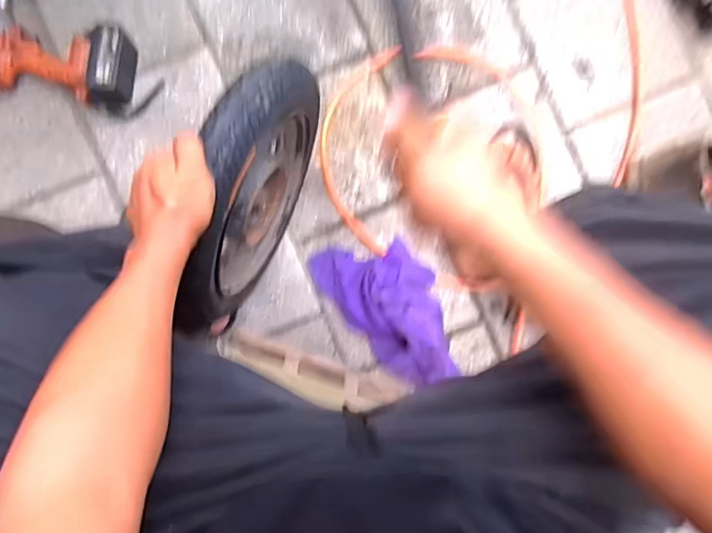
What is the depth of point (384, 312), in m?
0.81
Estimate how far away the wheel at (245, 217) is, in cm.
65.9
